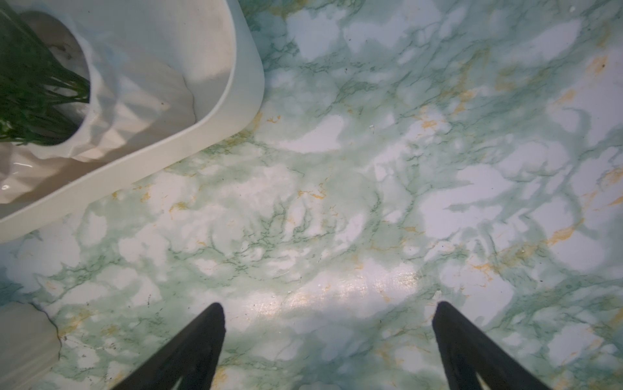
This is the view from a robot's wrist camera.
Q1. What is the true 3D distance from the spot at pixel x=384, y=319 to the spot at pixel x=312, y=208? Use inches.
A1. approx. 5.2 inches

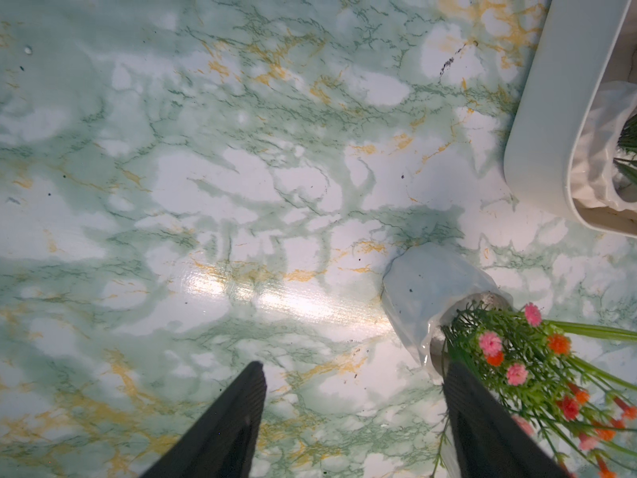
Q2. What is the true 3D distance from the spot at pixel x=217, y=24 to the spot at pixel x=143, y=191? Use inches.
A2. approx. 4.8 inches

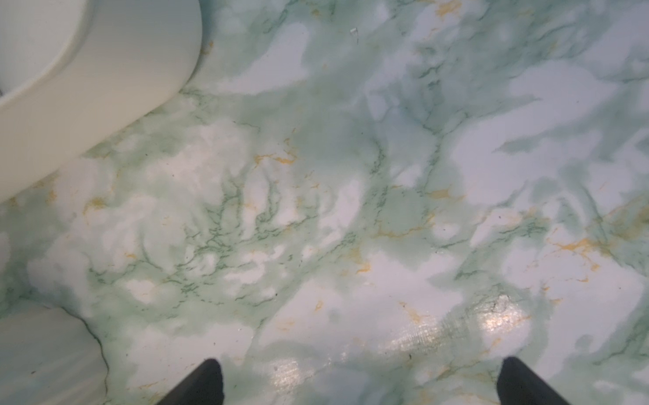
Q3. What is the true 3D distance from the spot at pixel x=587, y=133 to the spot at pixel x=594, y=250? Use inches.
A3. approx. 2.4 inches

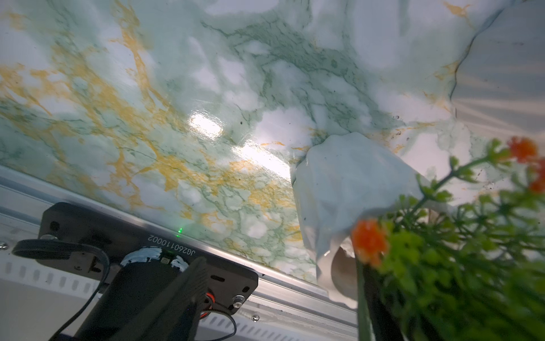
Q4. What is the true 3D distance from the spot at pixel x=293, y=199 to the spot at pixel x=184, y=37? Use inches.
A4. approx. 5.7 inches

